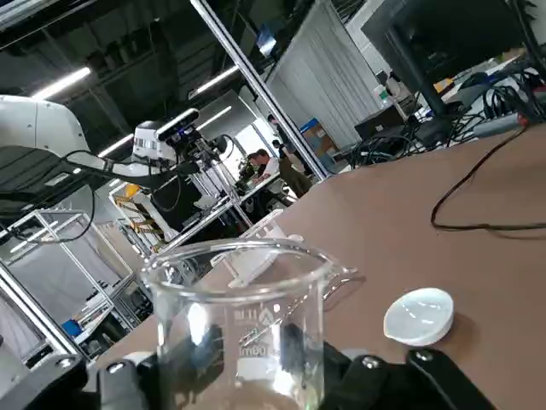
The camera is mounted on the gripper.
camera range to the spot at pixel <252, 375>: 9.9 centimetres
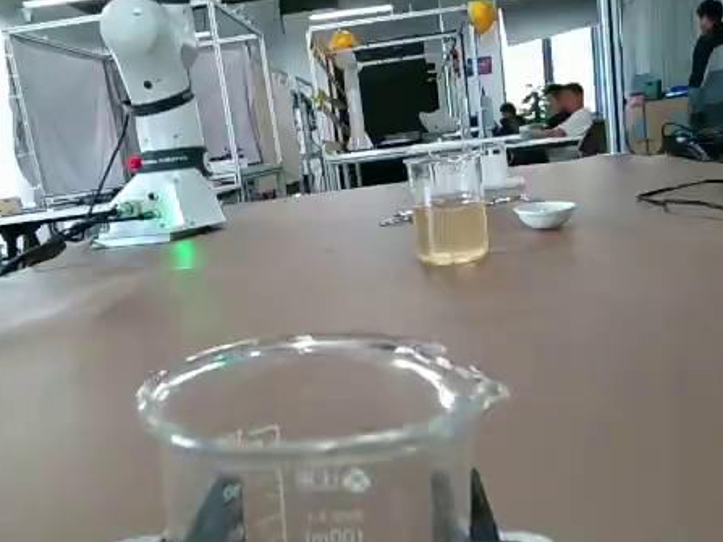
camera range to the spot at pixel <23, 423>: 33.7 centimetres
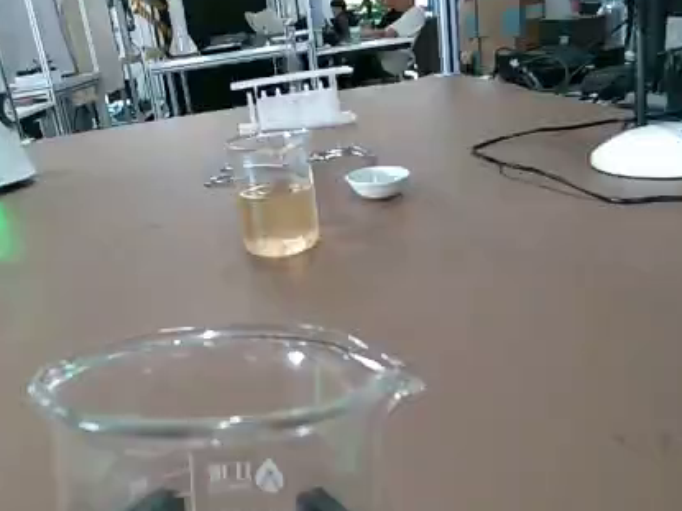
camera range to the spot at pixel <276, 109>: 118.5 centimetres
